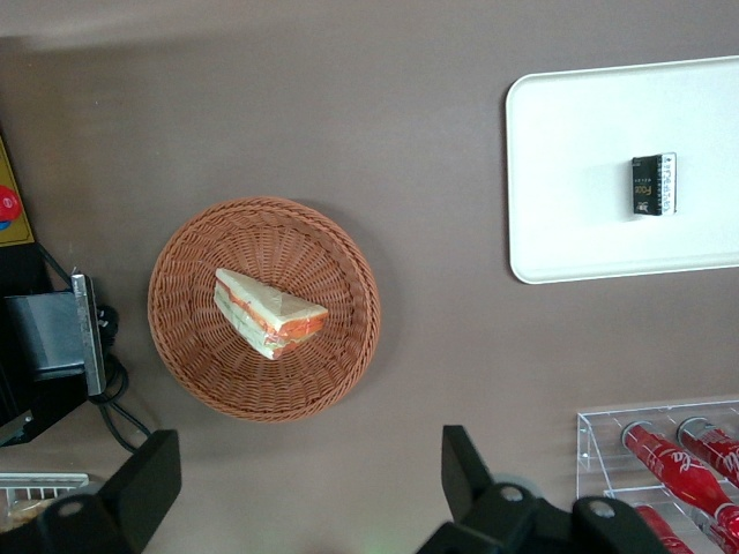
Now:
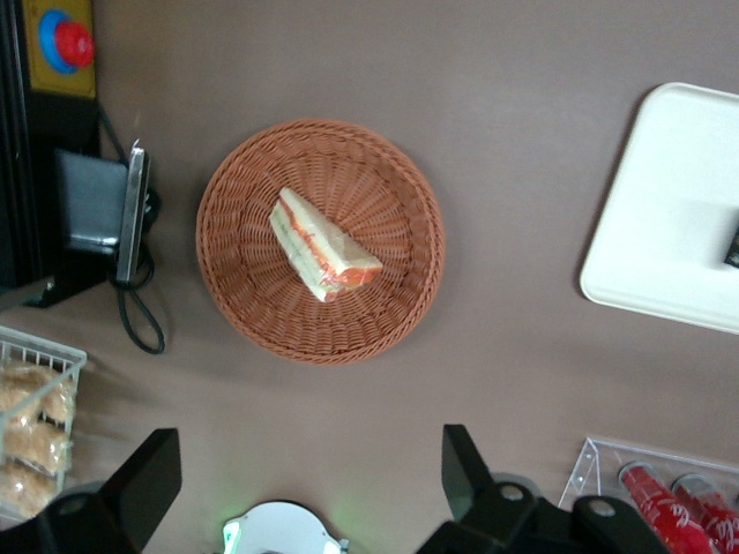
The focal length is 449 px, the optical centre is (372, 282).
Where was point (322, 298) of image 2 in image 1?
[271, 356]
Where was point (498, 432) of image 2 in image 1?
[492, 433]
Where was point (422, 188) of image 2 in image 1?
[334, 232]
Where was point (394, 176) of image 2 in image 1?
[309, 229]
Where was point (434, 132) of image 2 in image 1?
[335, 179]
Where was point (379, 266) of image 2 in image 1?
[323, 311]
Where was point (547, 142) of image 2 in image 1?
[437, 157]
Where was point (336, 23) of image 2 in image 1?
[221, 116]
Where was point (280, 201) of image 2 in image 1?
[217, 281]
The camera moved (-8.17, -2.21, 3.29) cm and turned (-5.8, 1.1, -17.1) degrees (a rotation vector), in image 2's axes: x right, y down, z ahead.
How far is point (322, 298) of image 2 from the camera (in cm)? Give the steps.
Same point in image 1: (271, 356)
Lens distortion: small
Corrected for the turn = (271, 356) rotated by (5.8, -1.1, 17.1) degrees = (252, 277)
Shift in x = 252 − 322 = -70 px
Pixels from centre = 252 − 372 = -120 px
Depth = (focal length × move right − pixels from centre × move ahead) / shift = (449 × (-8.17) − (-120) × 3.29) / (-70) = (-3668.33 − (-394.8)) / (-70) = -3273.53 / (-70) = 46.8 cm
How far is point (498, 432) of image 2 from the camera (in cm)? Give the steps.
Same point in image 1: (492, 433)
Lens distortion: small
Corrected for the turn = (492, 433) rotated by (5.8, -1.1, 17.1) degrees = (438, 410)
Shift in x = 438 − 498 = -60 px
Pixels from centre = 438 − 372 = 66 px
Depth = (focal length × move right − pixels from centre × move ahead) / shift = (449 × (-8.17) − 66 × 3.29) / (-60) = (-3668.33 − 217.14) / (-60) = -3885.47 / (-60) = 64.8 cm
